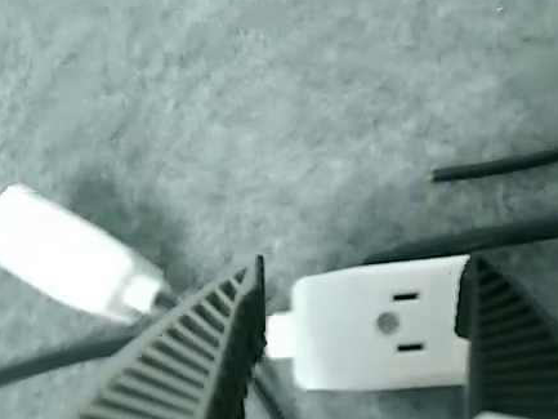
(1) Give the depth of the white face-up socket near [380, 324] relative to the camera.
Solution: Roughly 5.6 in
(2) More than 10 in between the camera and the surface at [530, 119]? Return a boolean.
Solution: False
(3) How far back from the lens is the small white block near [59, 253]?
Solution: Roughly 6.6 in
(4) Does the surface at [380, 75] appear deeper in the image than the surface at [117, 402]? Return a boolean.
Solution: True
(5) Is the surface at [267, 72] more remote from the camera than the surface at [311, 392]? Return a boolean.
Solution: True
